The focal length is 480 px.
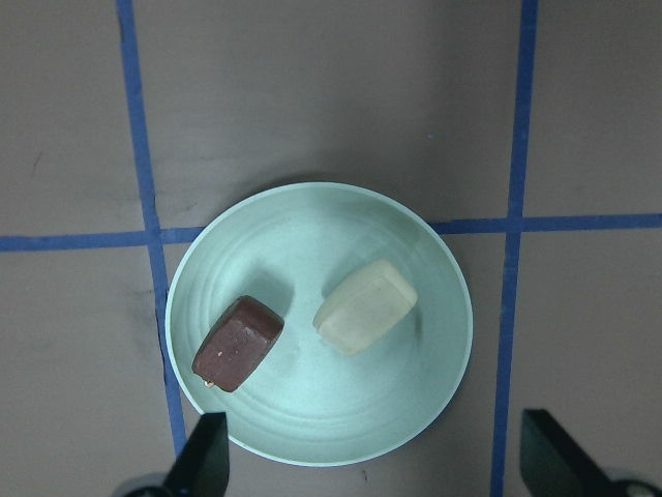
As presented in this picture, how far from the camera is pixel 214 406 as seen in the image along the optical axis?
1.089ft

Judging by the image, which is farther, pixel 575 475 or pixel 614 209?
pixel 614 209

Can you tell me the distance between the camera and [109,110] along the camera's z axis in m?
0.301

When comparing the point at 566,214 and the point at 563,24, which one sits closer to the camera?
the point at 563,24

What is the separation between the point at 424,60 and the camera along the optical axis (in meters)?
0.293

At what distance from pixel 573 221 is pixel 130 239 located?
11.67 inches

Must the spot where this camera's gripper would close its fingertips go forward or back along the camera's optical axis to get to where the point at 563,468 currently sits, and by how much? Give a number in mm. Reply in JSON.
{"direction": "back", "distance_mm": 43}

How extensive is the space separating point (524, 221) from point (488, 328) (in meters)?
0.080

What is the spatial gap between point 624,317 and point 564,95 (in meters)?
0.160

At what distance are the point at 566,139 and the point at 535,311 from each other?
4.63 inches

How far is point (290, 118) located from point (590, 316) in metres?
0.247

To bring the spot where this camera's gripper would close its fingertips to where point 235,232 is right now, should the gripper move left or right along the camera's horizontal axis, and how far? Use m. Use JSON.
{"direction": "left", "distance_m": 0.076}

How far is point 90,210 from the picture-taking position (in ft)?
1.040

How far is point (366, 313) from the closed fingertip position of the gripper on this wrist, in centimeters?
12.9

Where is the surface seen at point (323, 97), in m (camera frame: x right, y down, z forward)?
(-0.008, -0.093, 0.299)

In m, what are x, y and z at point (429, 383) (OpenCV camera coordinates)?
(0.066, 0.095, 0.334)

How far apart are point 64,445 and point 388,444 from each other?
9.67 inches

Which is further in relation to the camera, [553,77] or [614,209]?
[614,209]

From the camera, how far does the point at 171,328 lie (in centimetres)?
31.3

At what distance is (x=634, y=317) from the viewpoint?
0.336m

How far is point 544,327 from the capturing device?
0.338 metres

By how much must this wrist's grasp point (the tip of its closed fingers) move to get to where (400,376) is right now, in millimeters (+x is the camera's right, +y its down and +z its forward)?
(35, 34, 183)

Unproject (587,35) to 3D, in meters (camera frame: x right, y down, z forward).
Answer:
(0.152, -0.128, 0.289)

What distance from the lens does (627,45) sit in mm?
290

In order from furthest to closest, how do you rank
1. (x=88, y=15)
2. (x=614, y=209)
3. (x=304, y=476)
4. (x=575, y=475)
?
(x=304, y=476) > (x=614, y=209) > (x=88, y=15) > (x=575, y=475)

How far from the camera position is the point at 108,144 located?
30.6 centimetres

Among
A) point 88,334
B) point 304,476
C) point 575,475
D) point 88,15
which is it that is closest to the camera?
point 575,475
